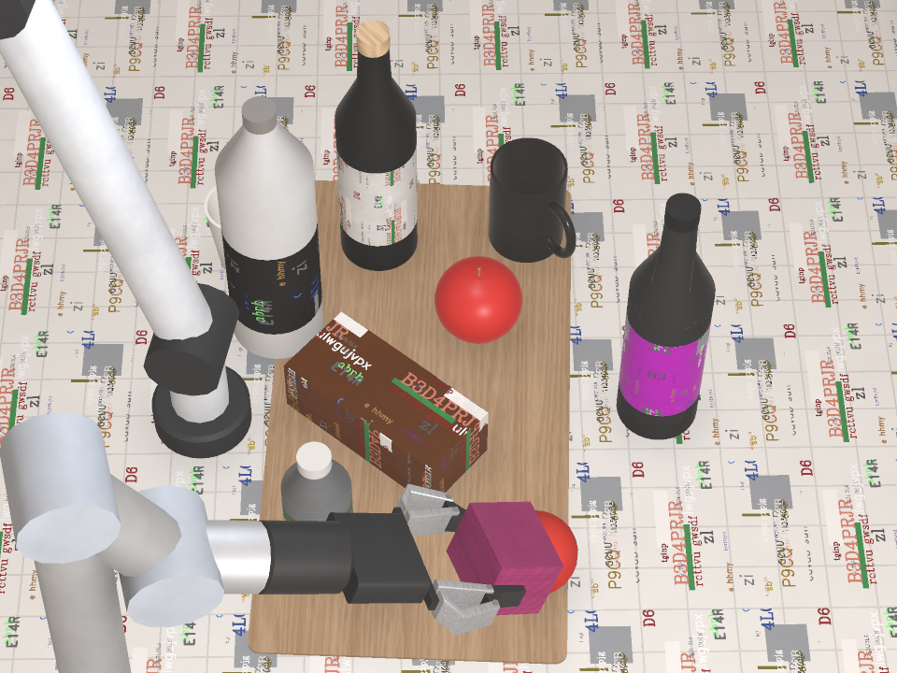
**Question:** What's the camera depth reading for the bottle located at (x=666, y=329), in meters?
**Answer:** 2.09 meters.

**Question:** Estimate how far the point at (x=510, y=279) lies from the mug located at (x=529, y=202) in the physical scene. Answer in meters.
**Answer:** 0.08 meters.

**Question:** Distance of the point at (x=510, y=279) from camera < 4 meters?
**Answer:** Yes.

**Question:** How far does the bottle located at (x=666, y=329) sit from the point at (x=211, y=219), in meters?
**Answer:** 0.47 meters.

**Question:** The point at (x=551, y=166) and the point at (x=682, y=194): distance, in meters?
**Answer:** 0.33 meters.

